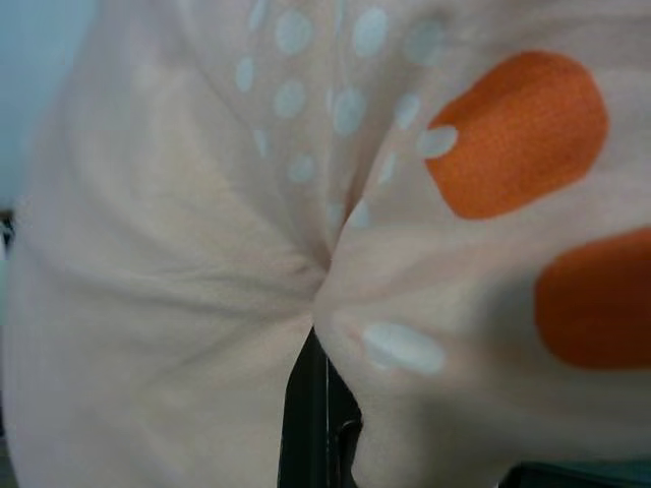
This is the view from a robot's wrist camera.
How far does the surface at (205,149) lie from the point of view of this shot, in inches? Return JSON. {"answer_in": 4.3}
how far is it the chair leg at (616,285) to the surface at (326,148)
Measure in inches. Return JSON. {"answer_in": null}
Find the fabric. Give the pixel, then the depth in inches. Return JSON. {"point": [203, 234], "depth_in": 4.3}
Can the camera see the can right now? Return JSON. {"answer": false}
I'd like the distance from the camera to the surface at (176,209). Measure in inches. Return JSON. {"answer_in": 4.4}
